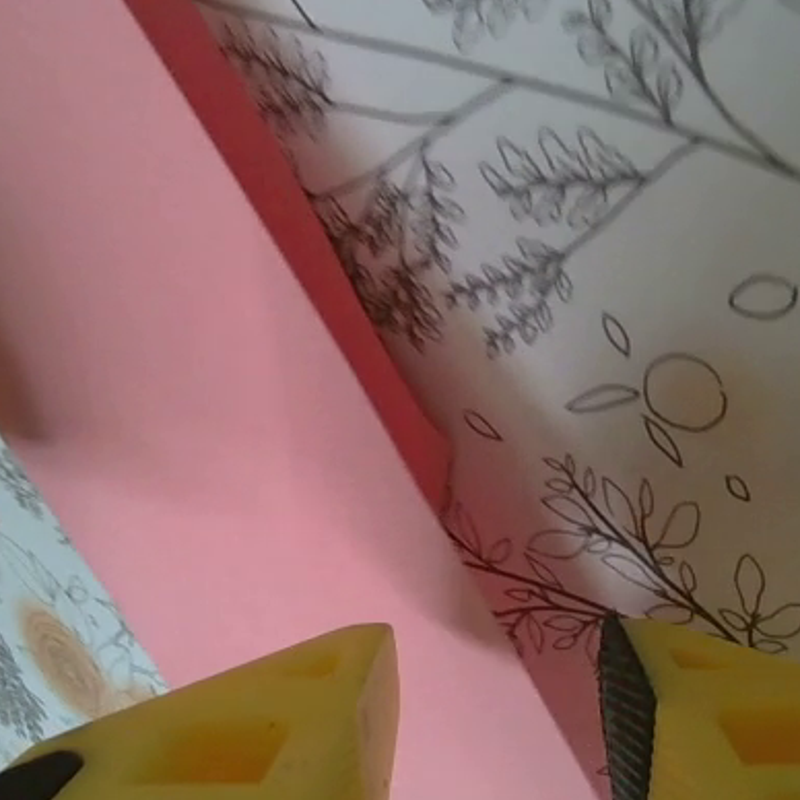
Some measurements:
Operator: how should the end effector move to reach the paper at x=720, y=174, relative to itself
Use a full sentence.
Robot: The fingertips will meet the paper at x=720, y=174 after a gripper-frame move of 0.8 in to the right, 2.2 in up and 0.2 in forward.
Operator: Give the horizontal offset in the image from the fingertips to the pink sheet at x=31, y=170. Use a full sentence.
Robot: I need to move sideways to line up with the pink sheet, and the move is 2.7 in to the left.
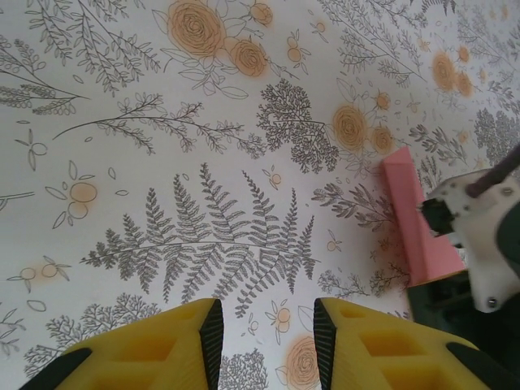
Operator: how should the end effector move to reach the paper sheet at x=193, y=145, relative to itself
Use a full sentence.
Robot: The fingertips will meet the paper sheet after a gripper-frame move of 1.9 in to the left, 0.4 in up and 5.1 in forward.
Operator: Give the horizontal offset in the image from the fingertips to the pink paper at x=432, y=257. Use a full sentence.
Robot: I need to move sideways to line up with the pink paper, and the move is 6.1 in to the right.
